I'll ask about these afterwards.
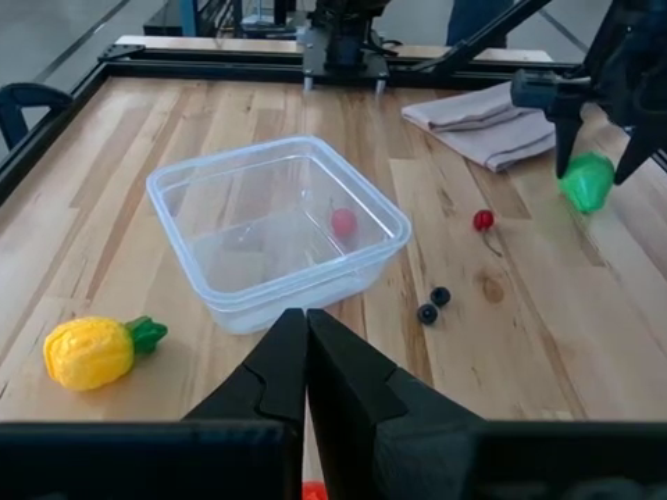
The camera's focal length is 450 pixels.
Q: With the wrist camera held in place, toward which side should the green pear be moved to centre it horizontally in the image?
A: left
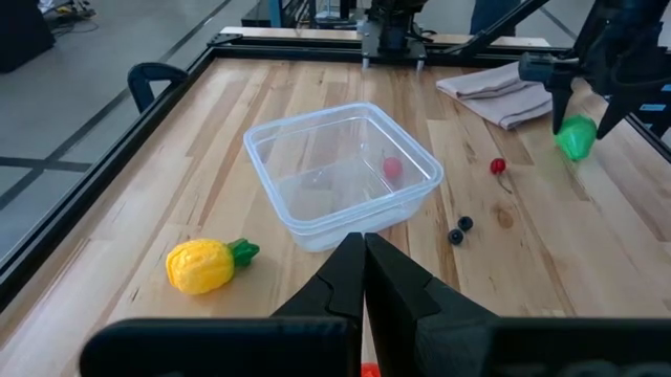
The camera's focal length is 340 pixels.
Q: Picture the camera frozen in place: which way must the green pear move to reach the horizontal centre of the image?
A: left
